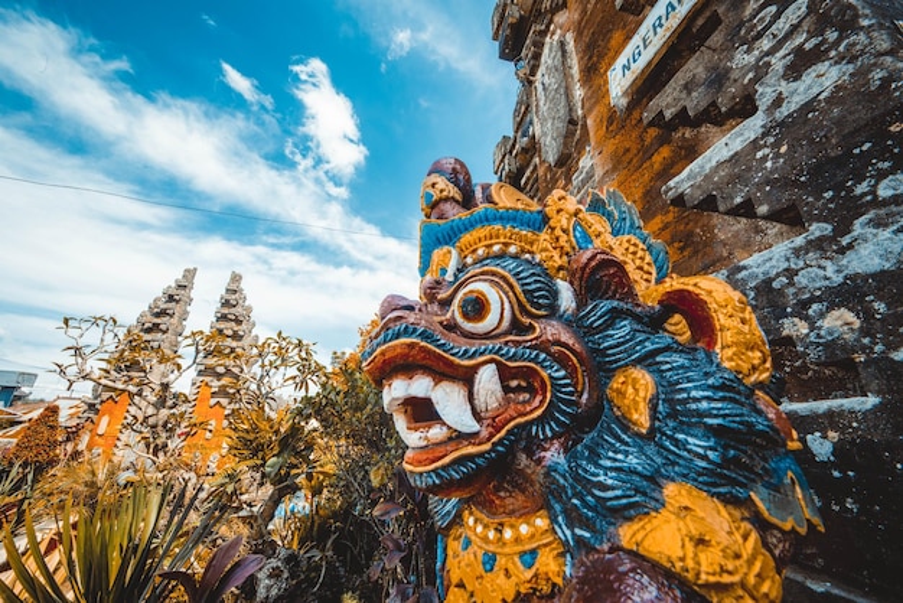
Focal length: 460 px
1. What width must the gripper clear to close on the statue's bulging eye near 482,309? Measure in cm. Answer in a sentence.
The statue's bulging eye near 482,309 measures 8.3 cm across.
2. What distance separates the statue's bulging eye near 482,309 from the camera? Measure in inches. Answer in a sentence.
The distance between the lens and the statue's bulging eye near 482,309 is 25.7 in.
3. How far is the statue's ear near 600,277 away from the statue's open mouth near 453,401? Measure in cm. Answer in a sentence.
The segment joining the statue's ear near 600,277 and the statue's open mouth near 453,401 has a length of 28.6 cm.
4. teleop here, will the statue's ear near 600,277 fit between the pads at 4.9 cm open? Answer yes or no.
no
